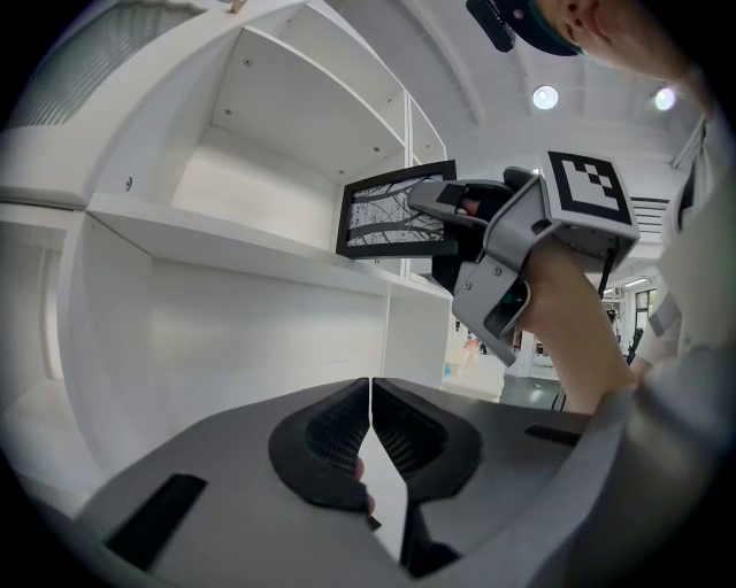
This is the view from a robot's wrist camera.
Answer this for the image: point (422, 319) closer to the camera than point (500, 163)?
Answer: Yes
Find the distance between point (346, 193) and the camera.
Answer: 0.236 m
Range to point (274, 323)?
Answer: 0.365 m
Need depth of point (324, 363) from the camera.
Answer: 0.467 m
